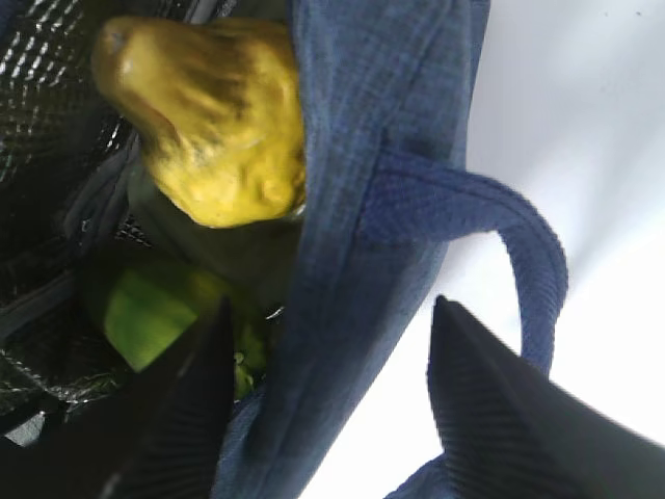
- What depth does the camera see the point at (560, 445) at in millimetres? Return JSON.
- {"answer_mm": 66}
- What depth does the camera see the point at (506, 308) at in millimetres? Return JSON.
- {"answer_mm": 249}
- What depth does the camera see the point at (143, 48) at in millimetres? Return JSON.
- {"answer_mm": 129}
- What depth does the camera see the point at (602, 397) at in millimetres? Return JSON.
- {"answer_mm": 238}
